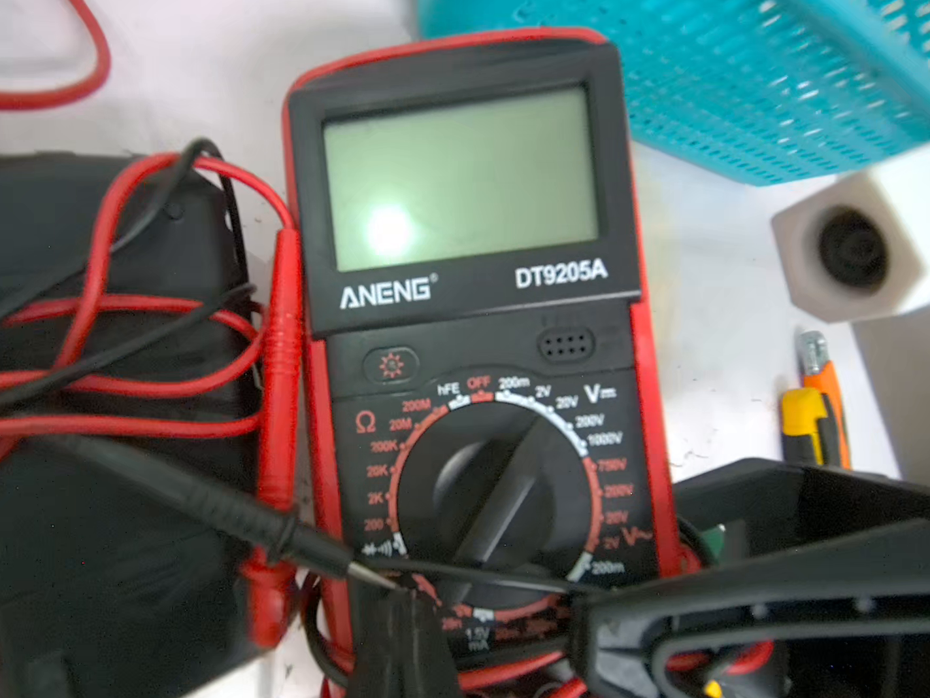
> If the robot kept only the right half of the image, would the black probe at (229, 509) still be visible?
No
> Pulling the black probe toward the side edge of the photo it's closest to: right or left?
Left
